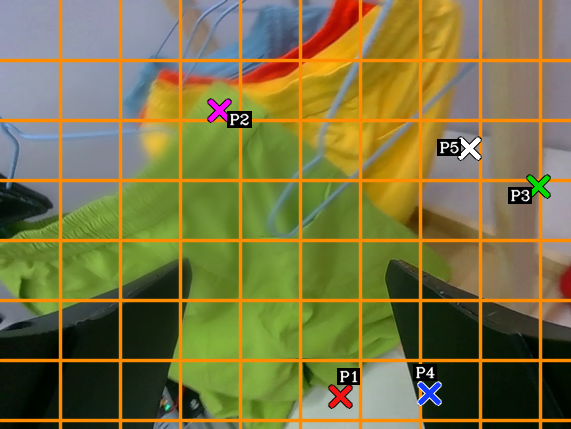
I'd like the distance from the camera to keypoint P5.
About 69.1 centimeters.
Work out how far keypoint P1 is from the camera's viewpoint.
The camera is 51.0 centimeters from keypoint P1.
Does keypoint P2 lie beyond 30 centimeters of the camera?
Nope
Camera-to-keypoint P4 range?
Approximately 10.6 centimeters.
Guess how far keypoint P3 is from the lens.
Somewhere near 28.1 centimeters.
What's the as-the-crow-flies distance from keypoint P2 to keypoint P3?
Close to 25.9 centimeters.
